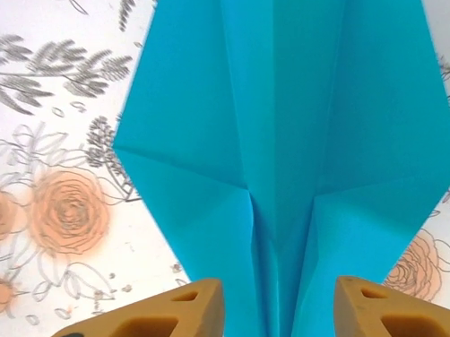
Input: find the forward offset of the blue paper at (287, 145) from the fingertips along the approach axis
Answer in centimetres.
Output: 5 cm
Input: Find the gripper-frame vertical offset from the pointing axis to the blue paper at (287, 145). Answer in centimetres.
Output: Up by 2 cm
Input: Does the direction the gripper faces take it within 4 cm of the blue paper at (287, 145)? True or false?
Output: True
